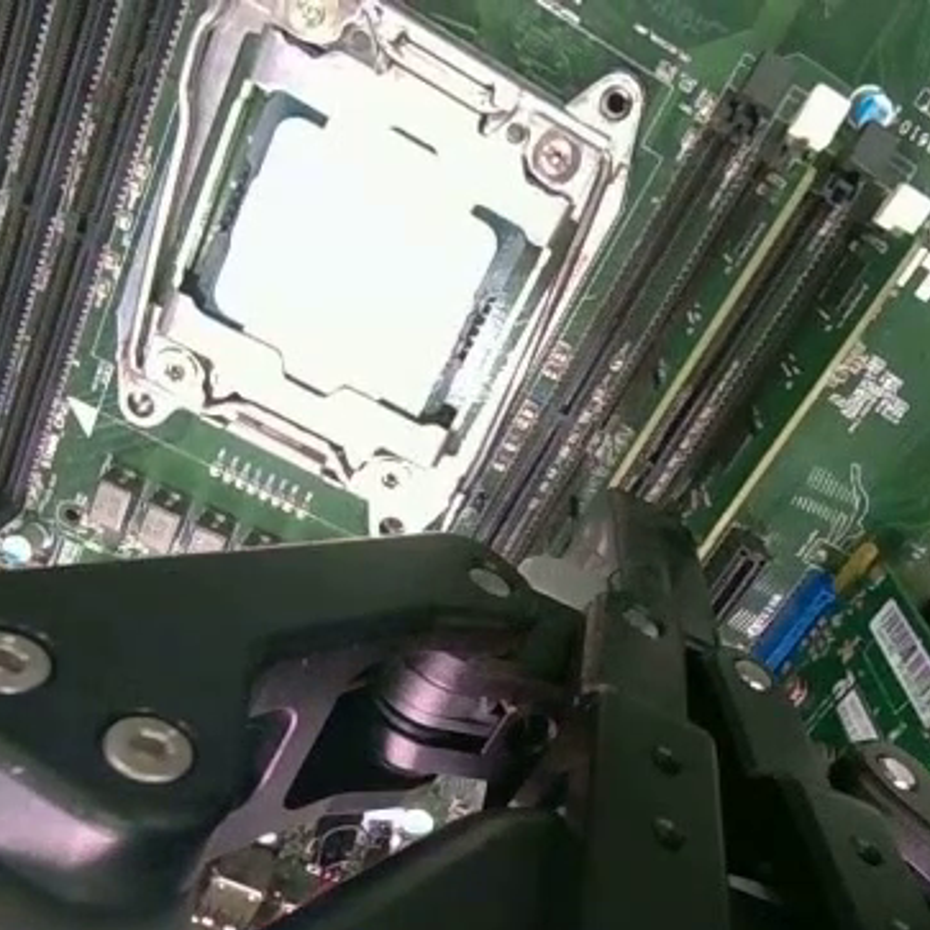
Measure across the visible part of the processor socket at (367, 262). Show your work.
Physical size ≈ 7.3 cm
Opposite edges: (173, 202), (555, 320)
Size in the image = √((555 − 173)² + (320 − 202)²) = 400 px
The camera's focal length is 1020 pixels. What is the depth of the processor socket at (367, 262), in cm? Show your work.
Depth = focal length × physical size / size in the image = 1020 × 7.3 / 400 = 18.6 cm
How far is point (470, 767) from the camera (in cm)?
11.5
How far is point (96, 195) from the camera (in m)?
0.18
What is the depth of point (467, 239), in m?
0.18
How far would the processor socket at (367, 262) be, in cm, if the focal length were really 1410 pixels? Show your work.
Depth = focal length × physical size / size in the image = 1410 × 7.3 / 400 = 25.7 cm
